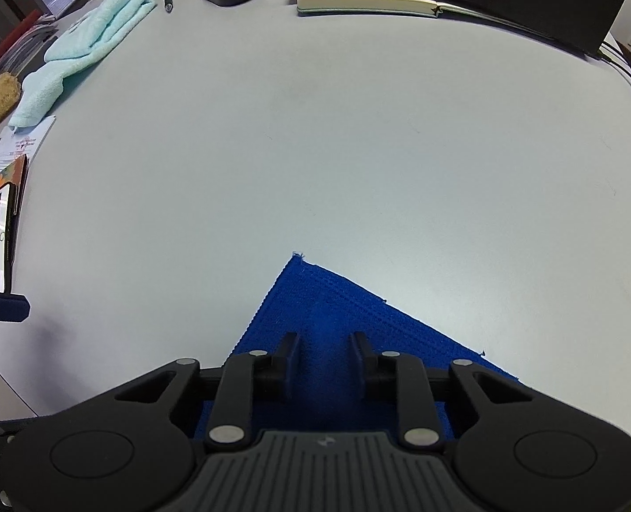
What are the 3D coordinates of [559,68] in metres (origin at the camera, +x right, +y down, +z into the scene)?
(0.244, -0.192, 0.225)

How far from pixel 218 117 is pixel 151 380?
9.03 inches

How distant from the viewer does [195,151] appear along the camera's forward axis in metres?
0.240

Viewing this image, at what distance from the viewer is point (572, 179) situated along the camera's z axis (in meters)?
0.189

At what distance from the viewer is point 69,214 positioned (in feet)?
0.809

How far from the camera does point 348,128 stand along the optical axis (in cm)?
22.5

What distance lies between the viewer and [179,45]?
0.303m

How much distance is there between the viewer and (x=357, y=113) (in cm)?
22.9

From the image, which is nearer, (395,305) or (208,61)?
(395,305)

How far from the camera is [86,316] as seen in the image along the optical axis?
211 millimetres

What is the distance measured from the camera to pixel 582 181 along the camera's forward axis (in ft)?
0.613

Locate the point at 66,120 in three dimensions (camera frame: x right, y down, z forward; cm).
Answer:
(-31.2, -17.1, 30.1)

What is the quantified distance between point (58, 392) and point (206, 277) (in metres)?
0.172

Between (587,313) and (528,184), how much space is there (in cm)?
9.7

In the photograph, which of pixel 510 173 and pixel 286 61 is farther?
pixel 286 61

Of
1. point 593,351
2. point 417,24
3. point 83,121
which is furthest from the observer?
point 83,121

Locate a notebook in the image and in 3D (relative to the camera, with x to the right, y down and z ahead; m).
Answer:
(365, 1), at (0.049, -0.258, 0.260)

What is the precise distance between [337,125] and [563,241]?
0.180 meters
